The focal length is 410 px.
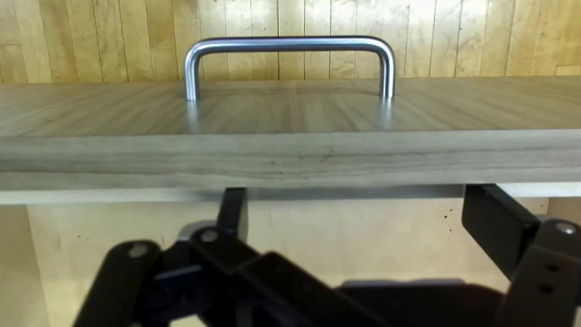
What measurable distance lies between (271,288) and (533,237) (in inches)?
3.32

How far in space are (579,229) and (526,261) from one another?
0.116ft

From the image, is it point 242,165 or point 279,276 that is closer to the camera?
point 279,276

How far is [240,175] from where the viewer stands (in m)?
0.151

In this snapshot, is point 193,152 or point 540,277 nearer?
point 540,277

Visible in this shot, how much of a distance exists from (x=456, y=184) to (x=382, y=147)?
0.031 meters

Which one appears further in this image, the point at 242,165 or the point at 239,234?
the point at 242,165

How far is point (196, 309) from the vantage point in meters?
0.119

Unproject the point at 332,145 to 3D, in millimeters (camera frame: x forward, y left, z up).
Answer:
(149, -15, 7)

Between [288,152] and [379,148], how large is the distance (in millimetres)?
33

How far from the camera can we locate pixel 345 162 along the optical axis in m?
0.150

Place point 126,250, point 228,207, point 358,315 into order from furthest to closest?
point 228,207 → point 126,250 → point 358,315

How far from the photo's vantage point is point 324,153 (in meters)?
0.150

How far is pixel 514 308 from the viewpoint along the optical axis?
8.1 centimetres

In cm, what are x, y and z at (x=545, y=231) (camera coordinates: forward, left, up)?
(12.0, -7.3, -1.9)

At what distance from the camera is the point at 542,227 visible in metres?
0.122

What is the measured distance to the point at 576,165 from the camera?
153mm

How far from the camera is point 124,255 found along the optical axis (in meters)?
0.106

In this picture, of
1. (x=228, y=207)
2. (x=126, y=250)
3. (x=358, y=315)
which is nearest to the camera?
(x=358, y=315)

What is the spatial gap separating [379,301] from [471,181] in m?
0.079

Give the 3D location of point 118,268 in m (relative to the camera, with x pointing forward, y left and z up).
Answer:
(0.101, 0.043, -0.026)

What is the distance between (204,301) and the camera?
0.119 m
